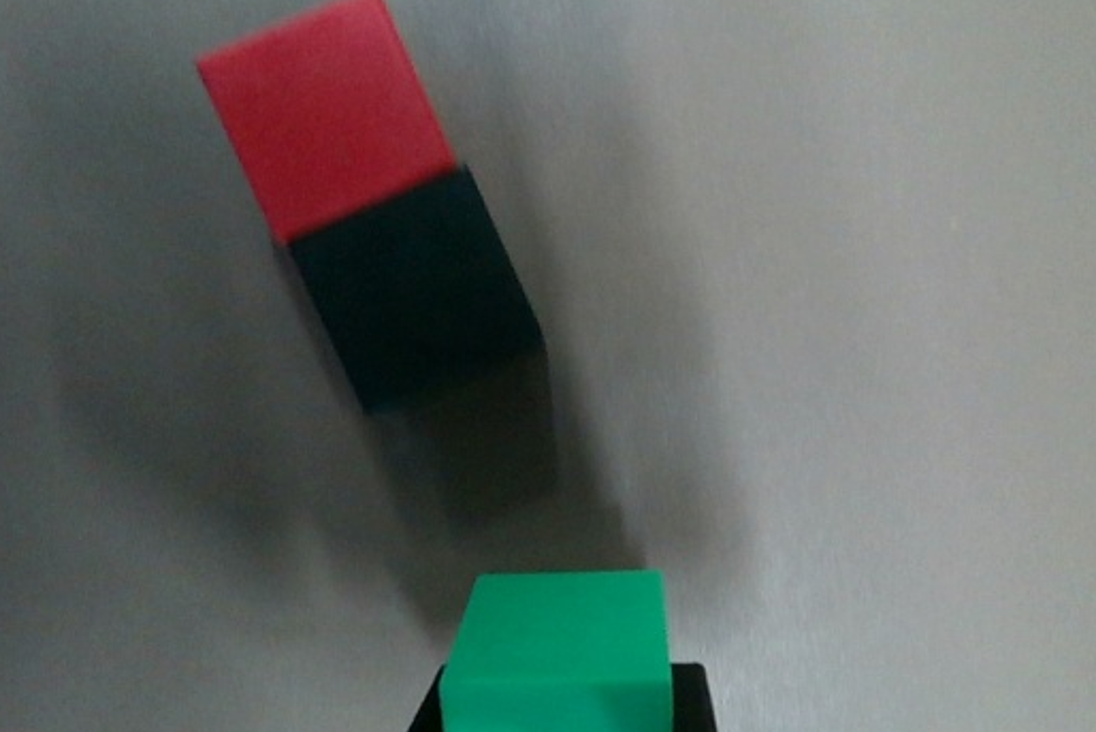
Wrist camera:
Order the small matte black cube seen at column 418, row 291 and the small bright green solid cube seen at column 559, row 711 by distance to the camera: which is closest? the small bright green solid cube
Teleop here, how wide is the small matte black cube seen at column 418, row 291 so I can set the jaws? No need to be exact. 3cm
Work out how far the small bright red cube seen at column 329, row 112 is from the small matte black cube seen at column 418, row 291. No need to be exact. 3cm
